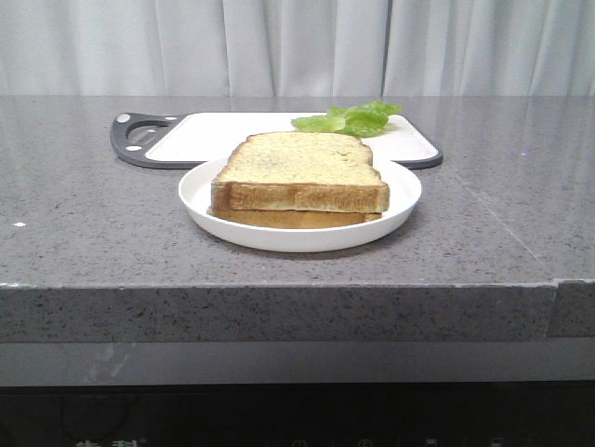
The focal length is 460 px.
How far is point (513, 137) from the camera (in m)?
0.91
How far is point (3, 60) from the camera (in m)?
0.82
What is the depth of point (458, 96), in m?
0.85
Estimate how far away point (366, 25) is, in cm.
79.5
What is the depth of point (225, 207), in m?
0.30
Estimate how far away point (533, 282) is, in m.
0.26
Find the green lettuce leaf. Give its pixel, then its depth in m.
(362, 120), 0.545 m
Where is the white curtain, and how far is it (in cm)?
(48, 47), 81.9 cm
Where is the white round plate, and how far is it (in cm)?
(198, 184), 37.8 cm
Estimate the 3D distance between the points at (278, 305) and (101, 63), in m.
0.75
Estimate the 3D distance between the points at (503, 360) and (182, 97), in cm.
72.2
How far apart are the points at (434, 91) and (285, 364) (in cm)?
69.5
